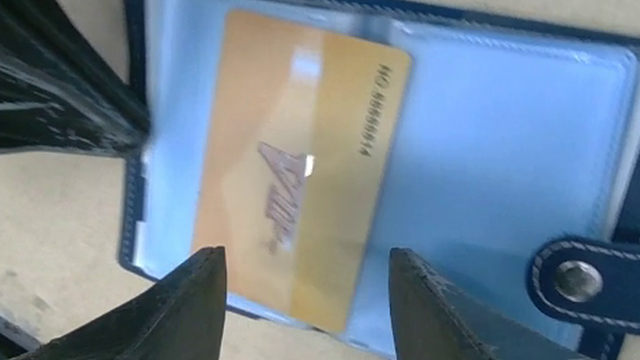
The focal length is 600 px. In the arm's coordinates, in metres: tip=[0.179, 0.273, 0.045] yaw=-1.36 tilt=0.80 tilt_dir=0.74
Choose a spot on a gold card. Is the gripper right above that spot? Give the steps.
Gold card: at (311, 82)
Going straight down, the gripper lands at: (348, 239)
Gap right in the image: about -0.010 m
Gap up in the image: about 0.044 m
Image right, in the arm's axes = (cos(yaw), sin(yaw)) = (cos(-1.36), sin(-1.36)) = (0.209, -0.978)
Image up, in the arm's axes = (-sin(yaw), cos(yaw)) = (0.978, 0.209)
Move = gap right * image right + gap up * image up = -0.010 * (0.209, -0.978) + 0.044 * (0.978, 0.209) = (0.041, 0.019) m
Goal = tip + move = (0.179, 0.273) + (0.041, 0.019) = (0.220, 0.292) m
Length of the move = sqrt(0.041^2 + 0.019^2) = 0.045 m
Lined up (within 0.02 m)? 0.045 >= 0.02, so no
